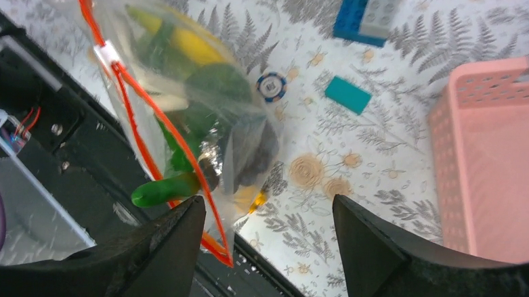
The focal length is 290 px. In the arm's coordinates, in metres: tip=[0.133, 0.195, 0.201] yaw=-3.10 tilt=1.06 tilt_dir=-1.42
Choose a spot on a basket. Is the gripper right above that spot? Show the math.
Basket: at (491, 116)
Spot straight below the gripper: (303, 210)
Error right in the image ≈ 0.209 m
Error up in the image ≈ 0.100 m
Image right, in the arm's axes = (cos(yaw), sin(yaw)) = (cos(-3.10), sin(-3.10)) = (-0.999, -0.042)
Image up, in the arm's axes = (-sin(yaw), cos(yaw)) = (0.042, -0.999)
Move = error right × image right + error up × image up = 0.209 × (-0.999, -0.042) + 0.100 × (0.042, -0.999) = (-0.205, -0.109) m
Goal = tip + move = (0.133, 0.195) + (-0.205, -0.109) = (-0.072, 0.086) m
Distance to move = √((-0.205)² + (-0.109)²) = 0.232 m
Lined up (within 0.02 m)? 0.232 ≥ 0.02, so no
